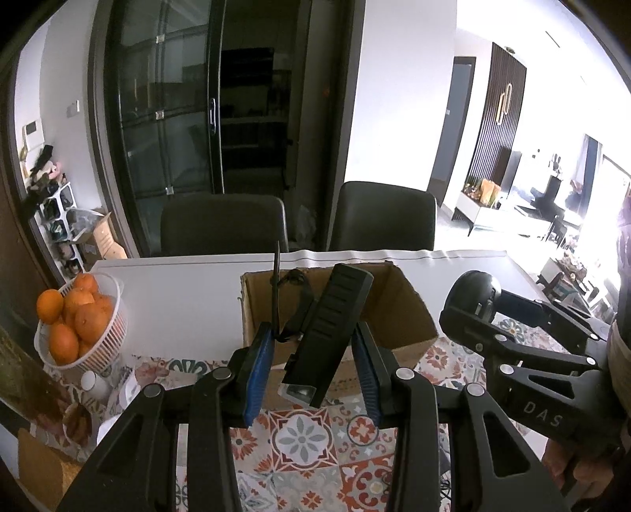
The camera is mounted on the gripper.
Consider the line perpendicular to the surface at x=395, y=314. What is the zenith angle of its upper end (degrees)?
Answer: 89
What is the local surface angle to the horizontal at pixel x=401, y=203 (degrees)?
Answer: 61
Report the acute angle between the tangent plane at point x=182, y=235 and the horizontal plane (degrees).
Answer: 64
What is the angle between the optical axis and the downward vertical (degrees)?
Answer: 53
